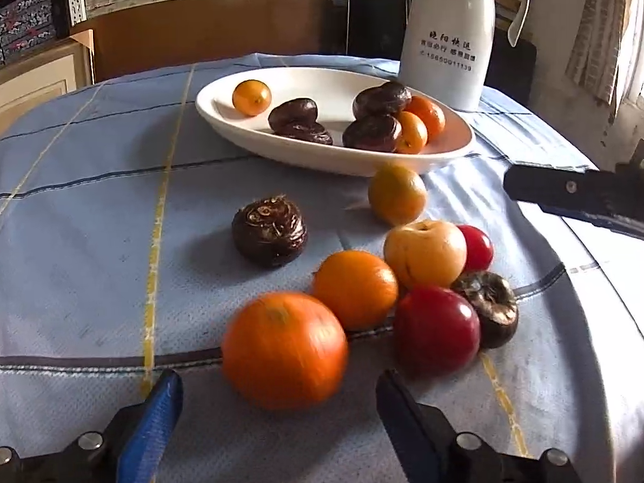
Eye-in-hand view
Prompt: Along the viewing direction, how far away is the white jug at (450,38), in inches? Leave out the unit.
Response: 12.4

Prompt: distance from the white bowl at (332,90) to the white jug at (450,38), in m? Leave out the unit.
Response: 0.206

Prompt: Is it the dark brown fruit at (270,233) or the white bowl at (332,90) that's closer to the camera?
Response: dark brown fruit

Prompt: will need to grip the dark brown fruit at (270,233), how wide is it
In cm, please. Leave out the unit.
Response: 3.6

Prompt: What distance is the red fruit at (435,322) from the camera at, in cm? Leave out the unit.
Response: 11.7

